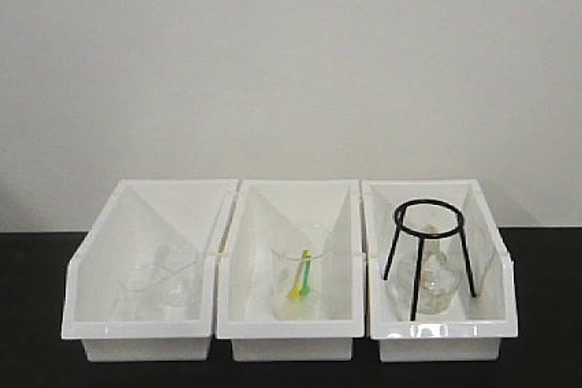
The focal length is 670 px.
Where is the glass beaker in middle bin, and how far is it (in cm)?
(299, 283), 82.5 cm
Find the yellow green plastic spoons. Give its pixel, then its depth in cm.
(302, 287), 82.1 cm
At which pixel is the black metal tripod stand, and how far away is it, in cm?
(400, 212), 88.6 cm
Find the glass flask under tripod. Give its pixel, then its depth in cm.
(426, 287), 81.3 cm
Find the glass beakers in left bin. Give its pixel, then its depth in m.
(167, 283), 0.845 m
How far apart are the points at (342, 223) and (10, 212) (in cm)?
48.6
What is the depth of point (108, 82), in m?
0.894
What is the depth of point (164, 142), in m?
0.925
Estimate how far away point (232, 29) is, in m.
0.863
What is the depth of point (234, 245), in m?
0.752
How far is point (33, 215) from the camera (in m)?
0.976
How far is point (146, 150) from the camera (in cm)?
92.9
